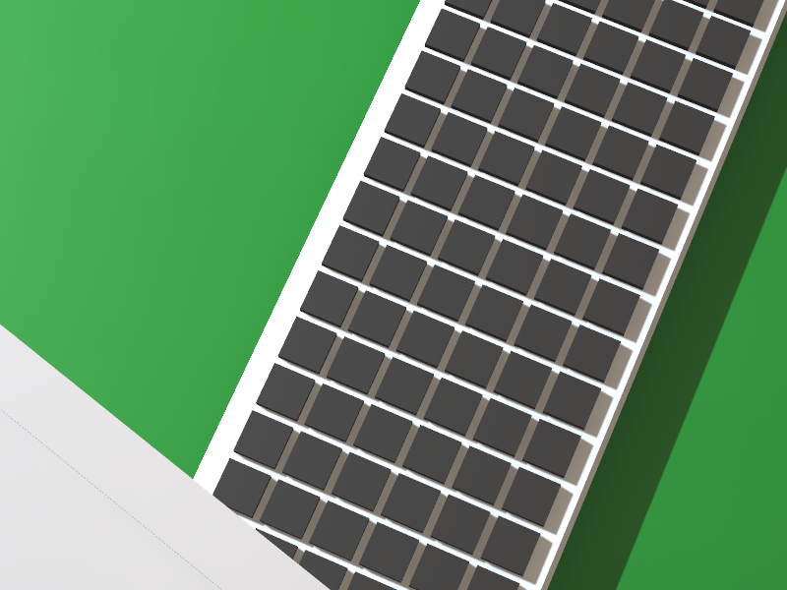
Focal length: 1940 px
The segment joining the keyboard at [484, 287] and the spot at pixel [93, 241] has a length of 148 millimetres.
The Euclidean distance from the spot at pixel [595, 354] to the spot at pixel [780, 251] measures 86 millimetres.
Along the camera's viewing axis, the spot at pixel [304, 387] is 692 millimetres out.
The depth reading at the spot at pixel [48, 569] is 282 millimetres.
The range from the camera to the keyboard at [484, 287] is 703 millimetres.
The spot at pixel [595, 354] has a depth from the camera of 695 millimetres.
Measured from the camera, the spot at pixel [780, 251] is 724 millimetres away.
